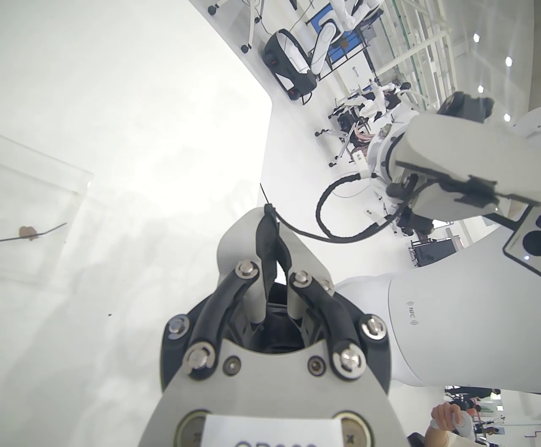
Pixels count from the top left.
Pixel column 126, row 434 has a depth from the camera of 6.2 inches.
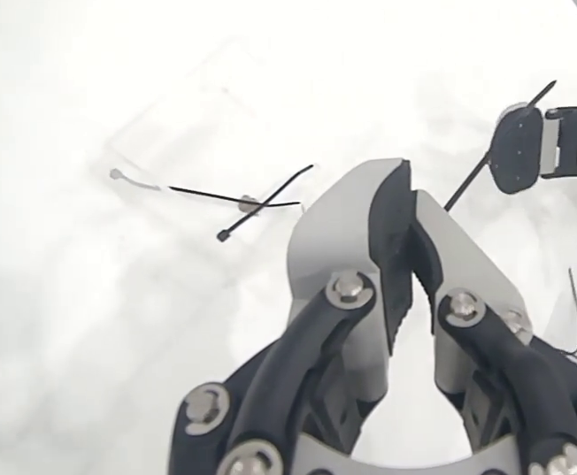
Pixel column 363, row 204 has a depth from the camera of 3.9 inches.
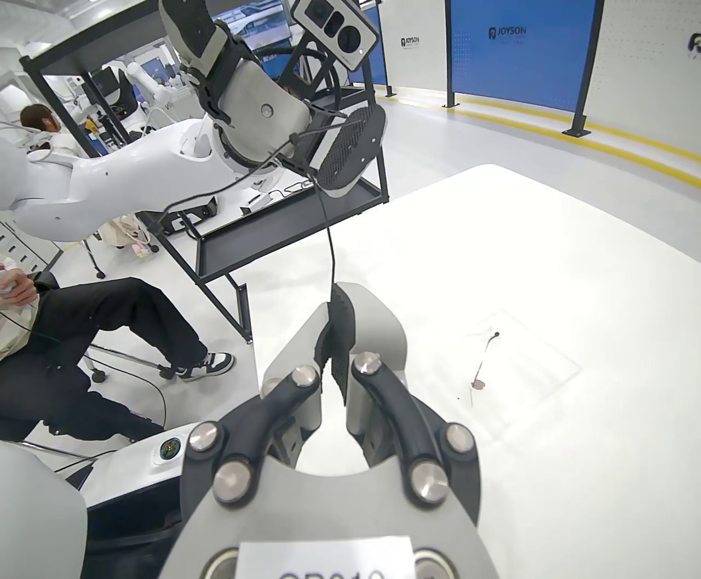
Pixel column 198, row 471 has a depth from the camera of 2.5 inches.
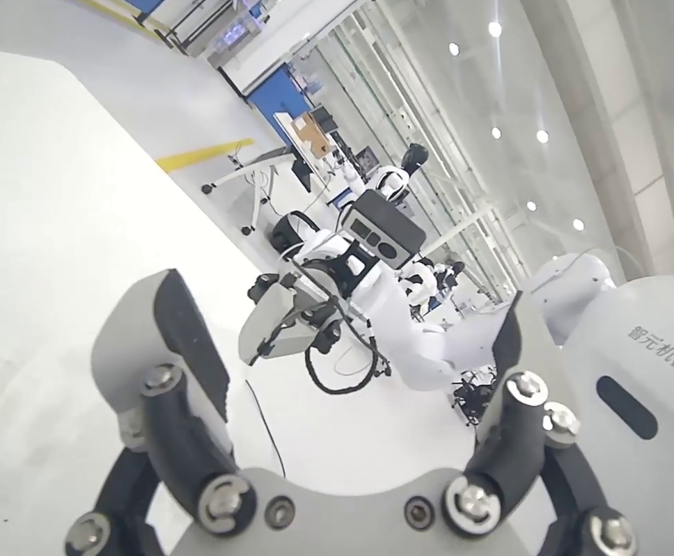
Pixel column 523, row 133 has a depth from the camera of 185.1 inches.
